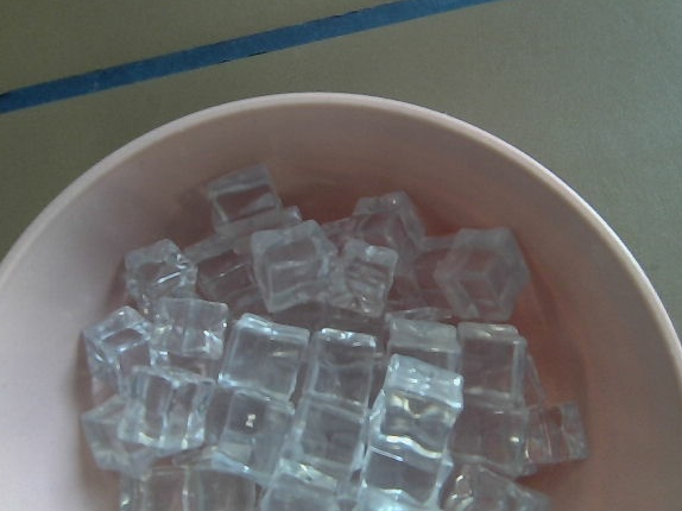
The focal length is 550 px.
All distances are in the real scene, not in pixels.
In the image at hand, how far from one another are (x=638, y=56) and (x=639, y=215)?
0.240 feet

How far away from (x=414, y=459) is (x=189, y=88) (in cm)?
18.9

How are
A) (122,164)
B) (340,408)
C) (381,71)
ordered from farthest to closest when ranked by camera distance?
1. (381,71)
2. (340,408)
3. (122,164)

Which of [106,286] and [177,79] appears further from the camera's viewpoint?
[177,79]

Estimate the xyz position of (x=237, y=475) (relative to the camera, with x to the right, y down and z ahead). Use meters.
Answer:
(-0.035, 0.074, 0.184)

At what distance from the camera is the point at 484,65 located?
0.252 metres

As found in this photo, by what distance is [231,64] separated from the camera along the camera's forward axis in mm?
256

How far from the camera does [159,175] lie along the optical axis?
166mm

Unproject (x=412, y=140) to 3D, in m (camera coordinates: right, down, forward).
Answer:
(0.021, -0.033, 0.161)

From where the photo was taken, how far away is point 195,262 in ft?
0.643

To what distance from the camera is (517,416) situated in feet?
0.597

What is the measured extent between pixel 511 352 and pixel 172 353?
0.375ft

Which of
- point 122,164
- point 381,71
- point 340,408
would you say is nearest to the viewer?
point 122,164

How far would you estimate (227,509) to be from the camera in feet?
0.610

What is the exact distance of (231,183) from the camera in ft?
0.608

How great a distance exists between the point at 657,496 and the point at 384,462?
3.06 inches

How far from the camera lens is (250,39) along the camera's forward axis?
256mm

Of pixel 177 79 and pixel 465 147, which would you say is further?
pixel 177 79

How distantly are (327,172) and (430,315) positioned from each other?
0.198ft

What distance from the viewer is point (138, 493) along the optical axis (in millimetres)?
191

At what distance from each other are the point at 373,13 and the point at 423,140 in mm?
126

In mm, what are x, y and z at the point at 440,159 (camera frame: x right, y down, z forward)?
(30, -29, 164)

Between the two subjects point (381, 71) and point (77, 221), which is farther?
point (381, 71)
